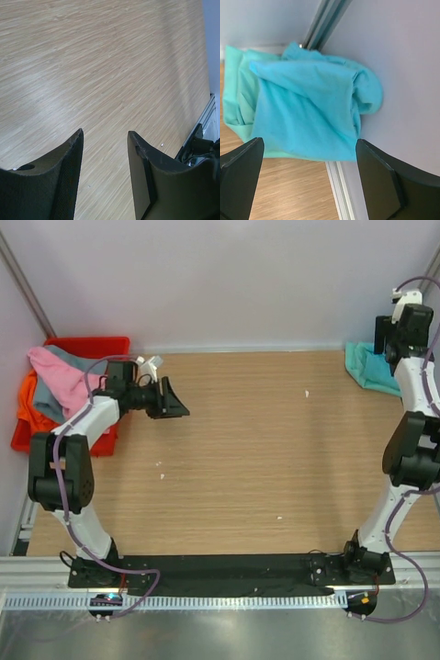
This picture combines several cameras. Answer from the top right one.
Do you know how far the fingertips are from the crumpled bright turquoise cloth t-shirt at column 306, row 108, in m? Something like 0.171m.
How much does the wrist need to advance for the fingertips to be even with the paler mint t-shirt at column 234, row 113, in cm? The paler mint t-shirt at column 234, row 113: 13.4cm.
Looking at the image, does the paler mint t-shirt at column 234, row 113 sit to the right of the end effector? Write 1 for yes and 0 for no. 0
